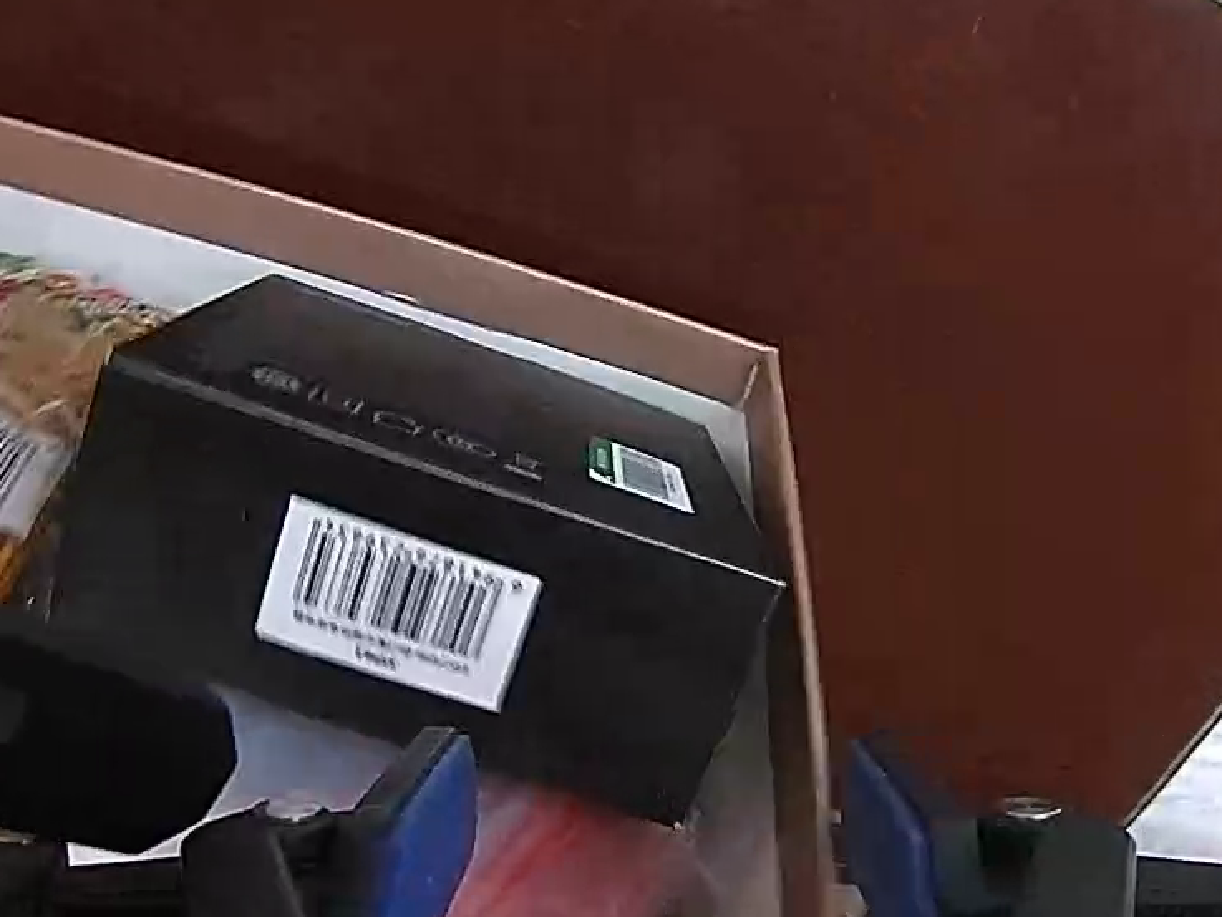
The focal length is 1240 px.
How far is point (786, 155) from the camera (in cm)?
25.3
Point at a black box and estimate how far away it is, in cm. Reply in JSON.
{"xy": [420, 546], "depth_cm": 17.4}
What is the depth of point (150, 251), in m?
0.25
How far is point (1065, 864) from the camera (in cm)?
8.9
